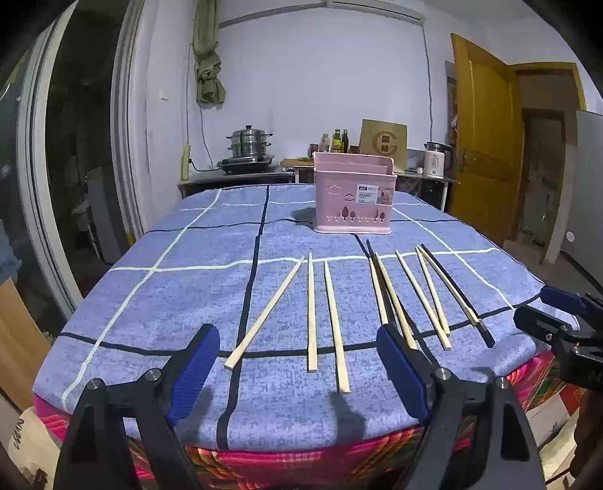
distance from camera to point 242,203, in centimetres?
approx. 58.2 centimetres
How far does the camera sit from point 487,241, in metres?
approx. 0.382 metres
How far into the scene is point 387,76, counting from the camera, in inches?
approx. 50.2 inches
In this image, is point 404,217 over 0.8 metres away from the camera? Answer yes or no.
no
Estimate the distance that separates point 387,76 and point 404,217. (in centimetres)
approx. 163.3 centimetres
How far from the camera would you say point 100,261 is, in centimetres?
approx. 159.0 centimetres
